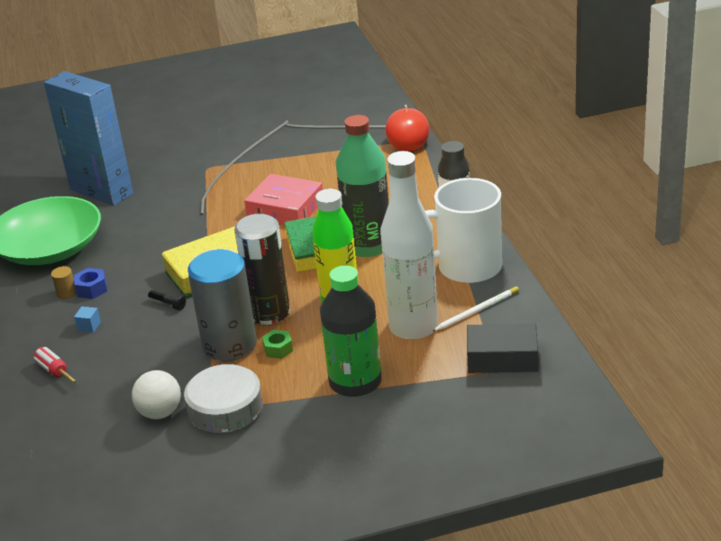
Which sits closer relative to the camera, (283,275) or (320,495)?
(320,495)

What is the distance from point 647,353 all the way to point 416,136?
1.17 meters

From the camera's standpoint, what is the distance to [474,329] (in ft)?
4.83

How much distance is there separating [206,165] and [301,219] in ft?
0.87

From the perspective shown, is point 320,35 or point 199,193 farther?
point 320,35

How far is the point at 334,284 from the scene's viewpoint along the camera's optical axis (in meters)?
1.38

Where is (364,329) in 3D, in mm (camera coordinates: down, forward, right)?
(65, 1393, 4)

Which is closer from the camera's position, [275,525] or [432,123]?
[275,525]

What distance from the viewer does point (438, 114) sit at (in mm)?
3820

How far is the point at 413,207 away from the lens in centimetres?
143.1

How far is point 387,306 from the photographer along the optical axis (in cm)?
151.6

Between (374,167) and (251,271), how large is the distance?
215 millimetres

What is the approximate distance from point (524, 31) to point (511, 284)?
2806 mm

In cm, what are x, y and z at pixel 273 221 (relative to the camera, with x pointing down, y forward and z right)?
(-5.8, 150.8, -10.3)

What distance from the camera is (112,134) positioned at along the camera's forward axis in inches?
70.33

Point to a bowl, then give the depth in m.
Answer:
[47,230], 1.784 m

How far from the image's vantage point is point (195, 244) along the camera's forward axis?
5.466ft

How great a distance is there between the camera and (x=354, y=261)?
5.111 ft
